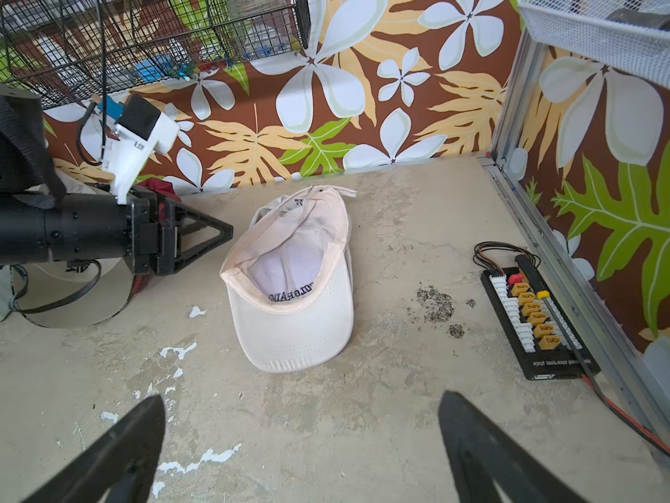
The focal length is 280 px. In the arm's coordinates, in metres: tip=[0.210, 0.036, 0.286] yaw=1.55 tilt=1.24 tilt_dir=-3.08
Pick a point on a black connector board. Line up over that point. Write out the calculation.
Black connector board: at (530, 322)
Spot straight below the gripper: (360, 502)
Gap right in the picture ≈ 0.230 m
Gap up in the picture ≈ 0.155 m
Picture right, in the arm's axes = (cos(yaw), sin(yaw)) = (cos(1.55), sin(1.55)) = (0.021, 1.000)
Picture up, in the arm's axes = (-sin(yaw), cos(yaw)) = (-1.000, 0.021)
Move = gap right · picture right + gap up · picture up = 0.230 · (0.021, 1.000) + 0.155 · (-1.000, 0.021) = (-0.150, 0.233) m
Goal = tip + move = (0.210, 0.036) + (-0.150, 0.233) = (0.060, 0.269) m
Length of the move = √((-0.150)² + 0.233²) = 0.277 m
Lined up already (within 0.02 m)? 0.277 ≥ 0.02, so no
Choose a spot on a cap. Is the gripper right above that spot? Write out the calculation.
Cap: at (292, 283)
Spot straight below the gripper: (360, 502)
Gap right in the picture ≈ -0.075 m
Gap up in the picture ≈ 0.263 m
Picture right, in the arm's axes = (cos(yaw), sin(yaw)) = (cos(1.55), sin(1.55)) = (0.021, 1.000)
Picture up, in the arm's axes = (-sin(yaw), cos(yaw)) = (-1.000, 0.021)
Move = gap right · picture right + gap up · picture up = -0.075 · (0.021, 1.000) + 0.263 · (-1.000, 0.021) = (-0.265, -0.069) m
Goal = tip + move = (0.210, 0.036) + (-0.265, -0.069) = (-0.055, -0.033) m
Length of the move = √((-0.265)² + (-0.069)²) = 0.274 m
Lined up (within 0.02 m)? 0.274 ≥ 0.02, so no
